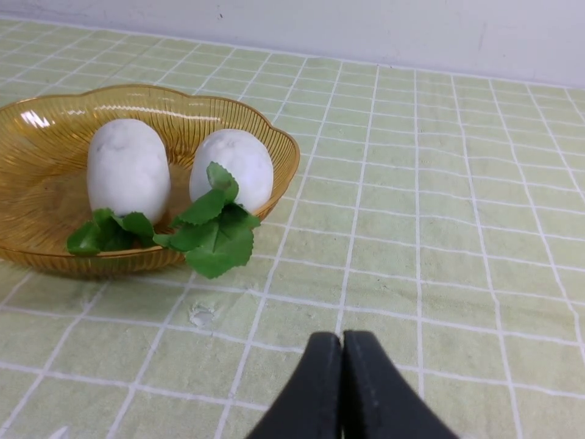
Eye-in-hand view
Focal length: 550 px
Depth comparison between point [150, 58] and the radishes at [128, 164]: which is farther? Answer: point [150, 58]
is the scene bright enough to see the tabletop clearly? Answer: yes, brightly lit
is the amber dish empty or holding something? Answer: It's holding two white objects with green leaves.
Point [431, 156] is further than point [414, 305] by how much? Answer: 18 centimeters
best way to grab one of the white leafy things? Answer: grip the white body, not the leaves
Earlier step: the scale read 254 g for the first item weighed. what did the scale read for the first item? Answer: 254 g
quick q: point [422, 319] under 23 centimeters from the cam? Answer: no
